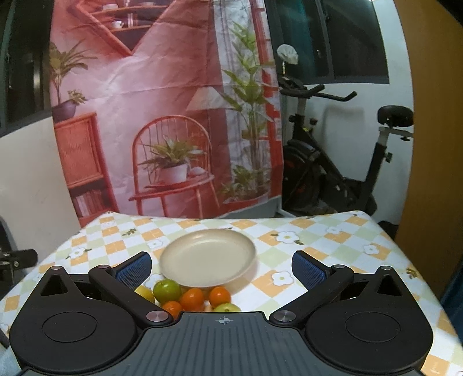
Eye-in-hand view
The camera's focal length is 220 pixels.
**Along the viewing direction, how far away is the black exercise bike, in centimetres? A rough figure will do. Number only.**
131

